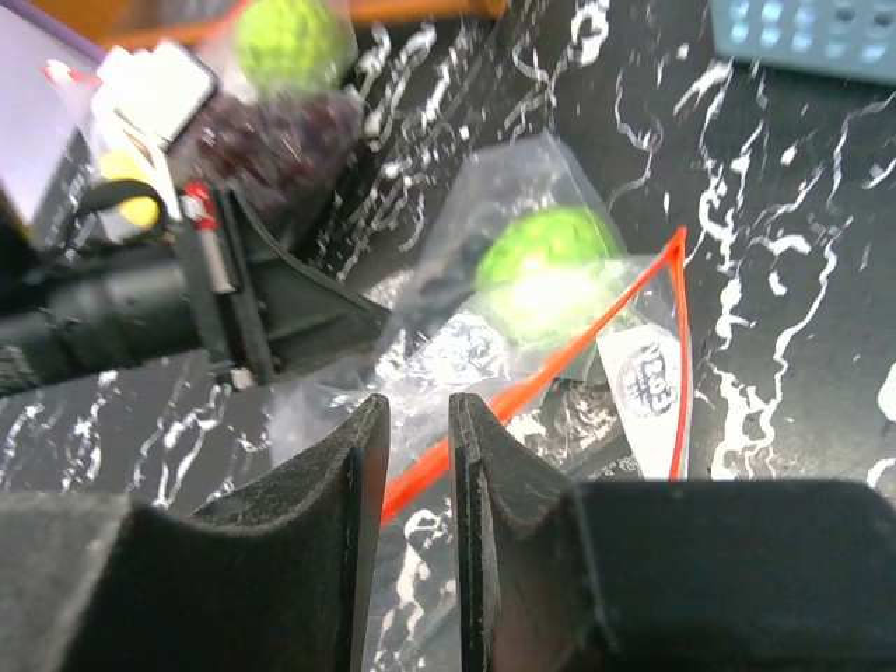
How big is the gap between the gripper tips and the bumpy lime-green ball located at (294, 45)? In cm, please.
32.6 cm
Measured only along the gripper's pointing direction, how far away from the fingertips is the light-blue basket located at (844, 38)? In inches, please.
6.9 in
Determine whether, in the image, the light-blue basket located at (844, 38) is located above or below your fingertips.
Above
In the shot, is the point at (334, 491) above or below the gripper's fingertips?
Below
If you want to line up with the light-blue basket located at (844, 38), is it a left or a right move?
Right
